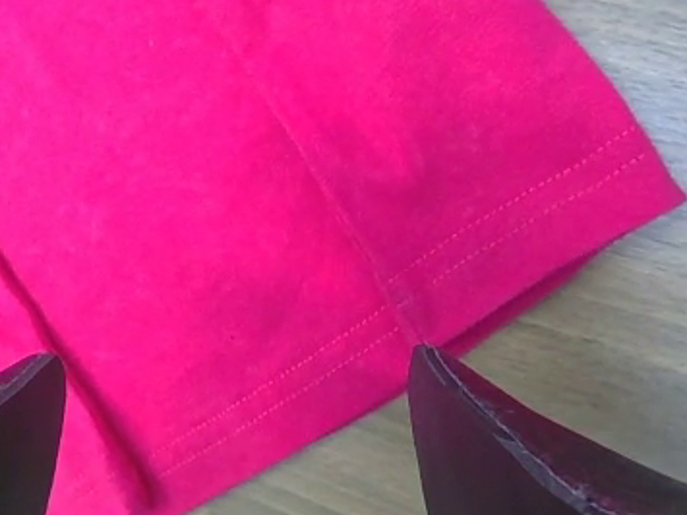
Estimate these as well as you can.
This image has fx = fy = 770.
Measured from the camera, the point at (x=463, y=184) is 8.0 in away.
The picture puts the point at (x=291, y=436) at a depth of 9.0 in.
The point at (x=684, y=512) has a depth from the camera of 2.9 in.
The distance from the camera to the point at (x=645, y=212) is 7.6 in.
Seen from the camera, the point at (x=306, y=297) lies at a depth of 8.8 in.
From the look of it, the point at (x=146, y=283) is 9.2 in from the camera.
